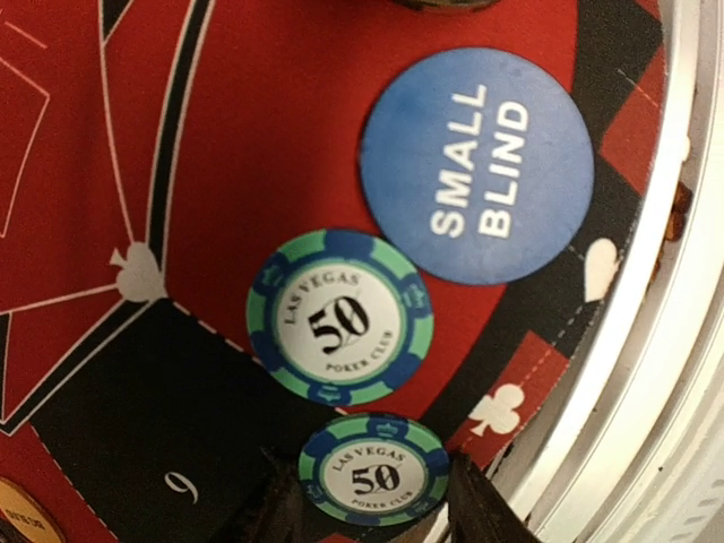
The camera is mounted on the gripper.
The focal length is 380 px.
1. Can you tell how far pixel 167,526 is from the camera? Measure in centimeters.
Depth: 10.3 cm.
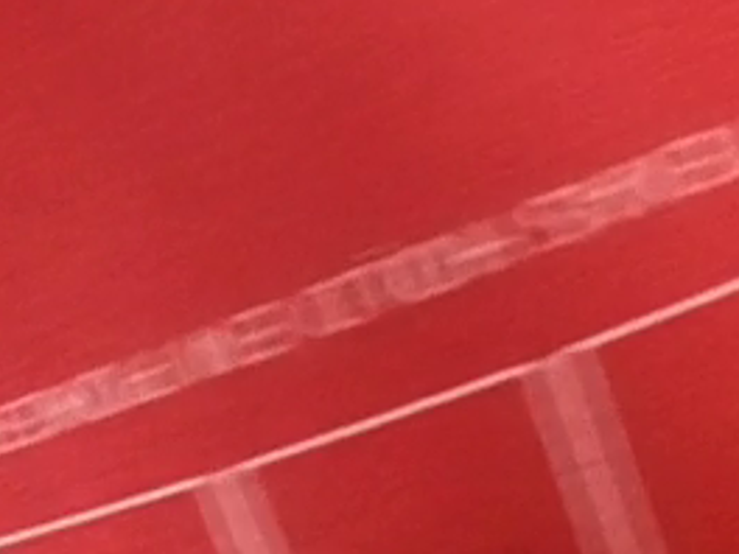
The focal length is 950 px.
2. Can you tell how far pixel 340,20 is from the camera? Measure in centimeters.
Depth: 9.5 cm.
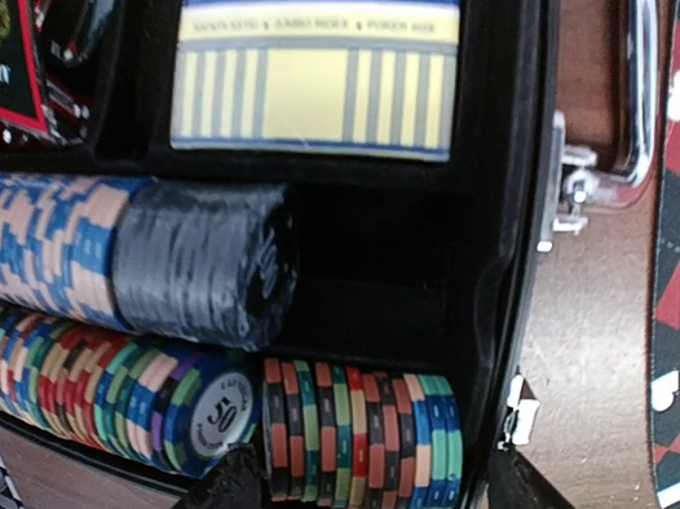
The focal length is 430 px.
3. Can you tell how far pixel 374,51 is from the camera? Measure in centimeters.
Depth: 8.6 cm.
